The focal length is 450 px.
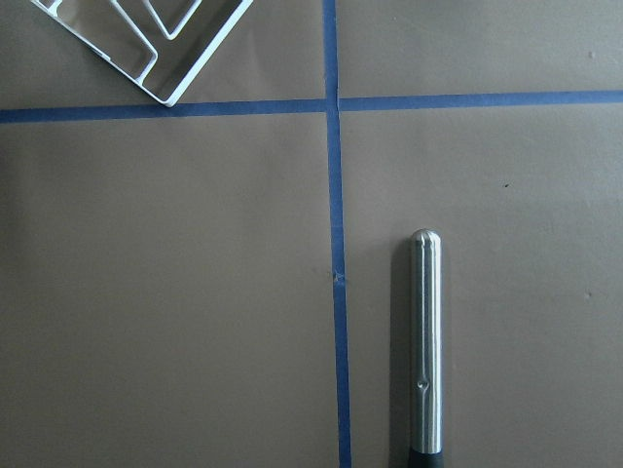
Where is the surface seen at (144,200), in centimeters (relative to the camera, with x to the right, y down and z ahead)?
(-12.7, -2.8, 34.5)

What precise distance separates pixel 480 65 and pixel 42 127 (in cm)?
33.5

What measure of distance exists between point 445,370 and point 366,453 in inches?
3.69

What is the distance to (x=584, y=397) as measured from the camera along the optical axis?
0.379 m

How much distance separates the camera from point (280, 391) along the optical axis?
1.191ft

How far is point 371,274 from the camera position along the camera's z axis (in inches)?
14.11

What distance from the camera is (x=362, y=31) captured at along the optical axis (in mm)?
343

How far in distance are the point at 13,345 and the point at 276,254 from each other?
0.703 ft

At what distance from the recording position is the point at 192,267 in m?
0.351

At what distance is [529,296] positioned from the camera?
369 millimetres

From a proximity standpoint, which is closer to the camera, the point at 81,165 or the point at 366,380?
the point at 81,165

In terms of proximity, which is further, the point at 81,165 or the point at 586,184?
the point at 586,184

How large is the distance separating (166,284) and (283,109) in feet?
0.530

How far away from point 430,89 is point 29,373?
14.98 inches

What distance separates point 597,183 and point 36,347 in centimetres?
46.1

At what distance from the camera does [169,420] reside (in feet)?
1.179

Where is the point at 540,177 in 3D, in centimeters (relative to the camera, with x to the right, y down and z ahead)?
(18.2, -4.7, 36.1)

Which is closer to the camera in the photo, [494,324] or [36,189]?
[36,189]

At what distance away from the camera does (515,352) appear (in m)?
0.372

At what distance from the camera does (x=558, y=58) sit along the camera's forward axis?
35.3 cm

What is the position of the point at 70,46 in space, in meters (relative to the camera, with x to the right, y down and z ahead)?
(-0.178, -0.140, 0.332)
